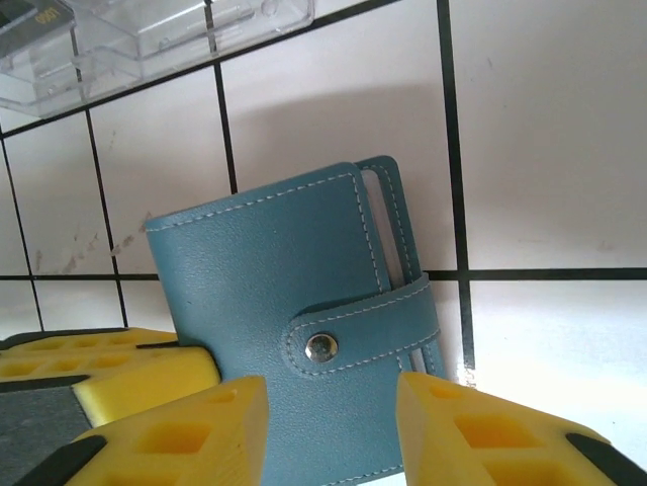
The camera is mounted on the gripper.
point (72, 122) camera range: 23.5 cm.
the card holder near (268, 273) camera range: 12.1 cm.
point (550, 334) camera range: 13.3 cm.
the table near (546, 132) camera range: 12.4 cm.
